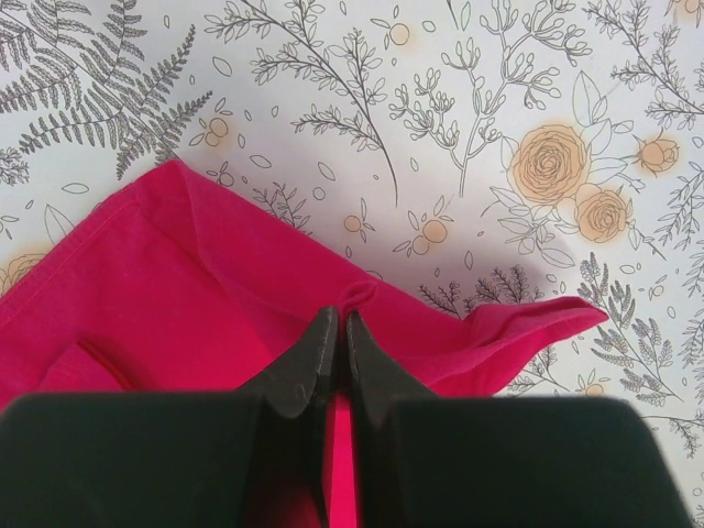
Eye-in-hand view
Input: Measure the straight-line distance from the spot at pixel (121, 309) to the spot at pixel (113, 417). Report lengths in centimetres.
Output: 20.9cm
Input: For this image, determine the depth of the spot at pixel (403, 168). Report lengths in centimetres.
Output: 21.0cm
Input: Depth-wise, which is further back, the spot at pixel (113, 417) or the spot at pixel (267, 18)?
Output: the spot at pixel (267, 18)
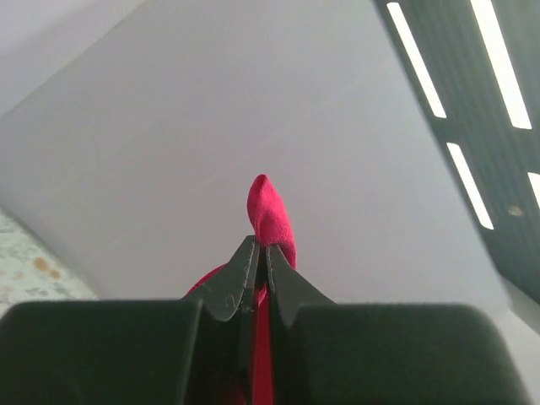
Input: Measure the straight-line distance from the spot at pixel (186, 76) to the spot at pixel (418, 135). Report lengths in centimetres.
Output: 58.6cm
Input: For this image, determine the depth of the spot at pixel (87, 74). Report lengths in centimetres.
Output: 70.0cm
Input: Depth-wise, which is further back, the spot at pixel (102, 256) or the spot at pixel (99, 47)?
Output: the spot at pixel (102, 256)
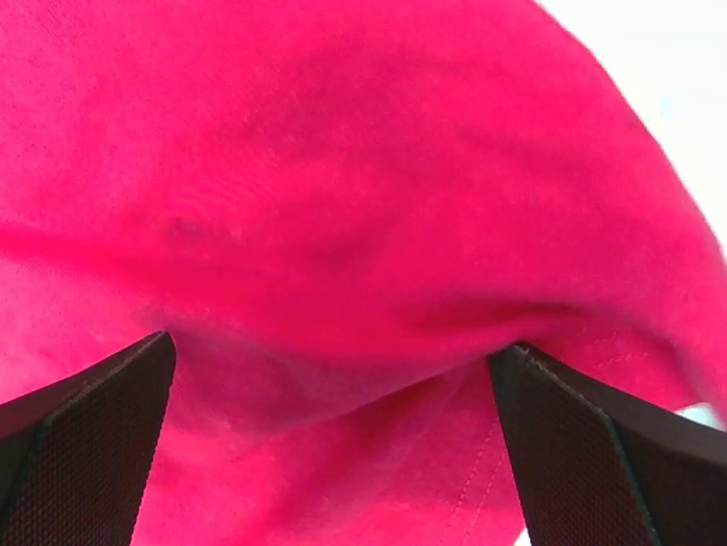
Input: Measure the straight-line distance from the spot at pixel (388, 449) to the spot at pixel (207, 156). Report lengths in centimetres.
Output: 9.7cm
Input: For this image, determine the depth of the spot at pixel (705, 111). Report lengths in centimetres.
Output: 13.3cm
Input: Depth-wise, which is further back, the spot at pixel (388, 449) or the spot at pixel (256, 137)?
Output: the spot at pixel (388, 449)
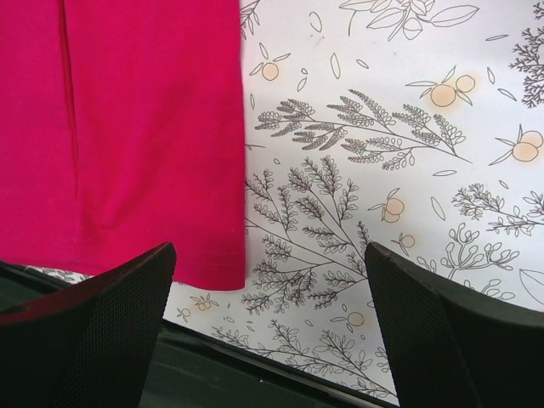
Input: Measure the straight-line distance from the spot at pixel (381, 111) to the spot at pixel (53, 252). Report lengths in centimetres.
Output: 22.5cm
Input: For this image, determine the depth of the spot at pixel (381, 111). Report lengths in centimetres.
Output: 17.2cm
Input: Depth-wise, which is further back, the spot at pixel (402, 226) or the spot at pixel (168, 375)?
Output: the spot at pixel (168, 375)
